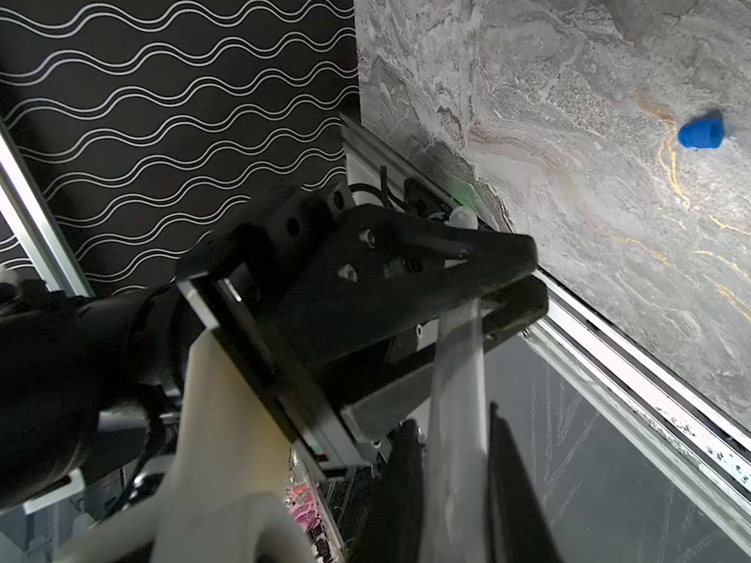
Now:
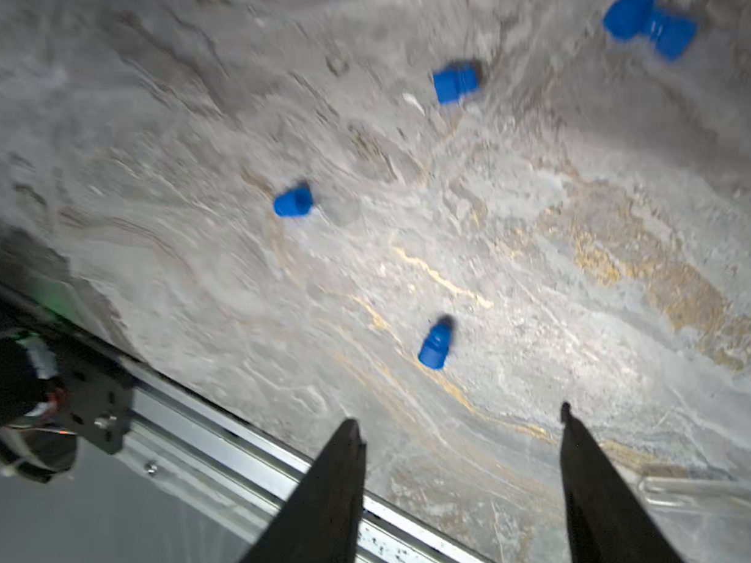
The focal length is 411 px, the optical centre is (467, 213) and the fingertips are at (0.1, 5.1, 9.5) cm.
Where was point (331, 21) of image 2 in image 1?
out of view
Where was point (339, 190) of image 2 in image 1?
out of view
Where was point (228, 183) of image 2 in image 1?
[622, 110]
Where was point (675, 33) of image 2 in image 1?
out of view
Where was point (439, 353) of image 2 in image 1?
out of view
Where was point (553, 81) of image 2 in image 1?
out of view
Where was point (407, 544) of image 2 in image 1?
out of view
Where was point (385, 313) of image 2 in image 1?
out of view
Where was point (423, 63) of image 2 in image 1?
out of view
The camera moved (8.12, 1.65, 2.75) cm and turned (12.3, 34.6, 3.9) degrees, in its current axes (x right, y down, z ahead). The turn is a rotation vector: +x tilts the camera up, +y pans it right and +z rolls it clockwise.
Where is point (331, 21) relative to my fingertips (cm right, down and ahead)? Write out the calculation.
In image 1: out of view, so can't triangulate
Estimated depth ≈ 23.5 cm
Right of the camera ≈ -7.8 cm
Down from the camera ≈ -10.2 cm
From the fingertips = (right, down, depth) - fingertips = (-7.8, -10.2, 23.5) - (0.1, 5.1, 9.5) = (-7.9, -15.3, 14.0) cm
Would the fingertips close on that exact spot? no
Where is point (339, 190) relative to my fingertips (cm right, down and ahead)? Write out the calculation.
In image 1: out of view, so can't triangulate
Estimated depth ≈ 25.1 cm
Right of the camera = (x - centre x) × depth / focal length = (339 - 467) × 25.1 / 411 = -7.8 cm
Down from the camera = (y - centre y) × depth / focal length = (190 - 213) × 25.1 / 411 = -1.4 cm
From the fingertips = (right, down, depth) - fingertips = (-7.8, -1.4, 25.1) - (0.1, 5.1, 9.5) = (-7.9, -6.5, 15.6) cm
Would the fingertips close on that exact spot? no
